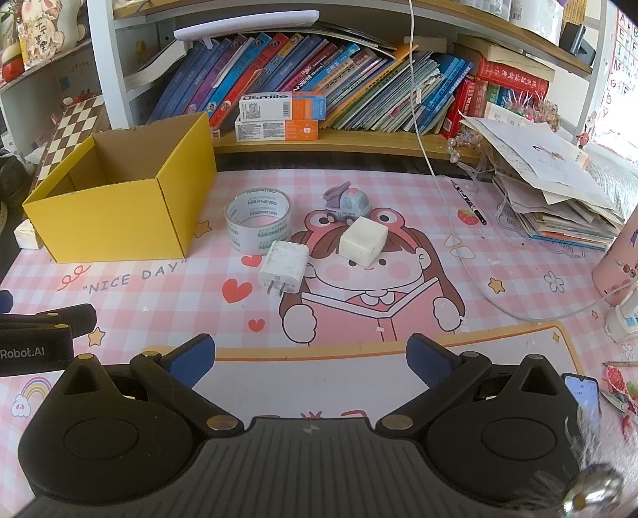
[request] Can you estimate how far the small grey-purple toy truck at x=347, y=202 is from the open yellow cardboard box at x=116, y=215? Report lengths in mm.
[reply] 287
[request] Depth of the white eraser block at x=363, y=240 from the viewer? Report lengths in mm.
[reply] 341
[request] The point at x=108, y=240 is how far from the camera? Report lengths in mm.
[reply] 321
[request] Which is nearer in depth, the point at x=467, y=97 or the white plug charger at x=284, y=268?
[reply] white plug charger at x=284, y=268
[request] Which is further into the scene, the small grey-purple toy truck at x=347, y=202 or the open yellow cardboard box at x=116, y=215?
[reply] small grey-purple toy truck
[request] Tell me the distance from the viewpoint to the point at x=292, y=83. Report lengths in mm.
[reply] 464
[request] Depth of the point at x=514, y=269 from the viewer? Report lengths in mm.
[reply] 352
